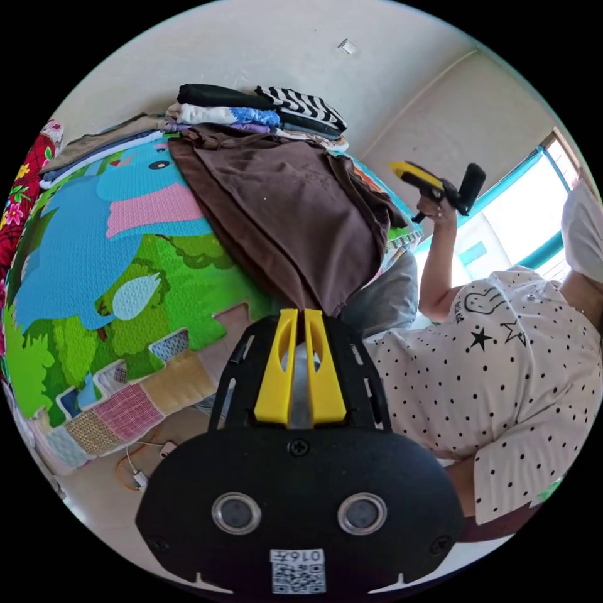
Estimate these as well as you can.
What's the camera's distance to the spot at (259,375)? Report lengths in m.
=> 0.075 metres
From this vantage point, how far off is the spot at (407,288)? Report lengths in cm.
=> 59.3 centimetres
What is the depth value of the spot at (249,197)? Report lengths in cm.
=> 30.1 centimetres
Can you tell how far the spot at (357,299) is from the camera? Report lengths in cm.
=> 65.3 centimetres
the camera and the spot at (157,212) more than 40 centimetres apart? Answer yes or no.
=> No
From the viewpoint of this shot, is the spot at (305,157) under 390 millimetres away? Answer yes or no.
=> No
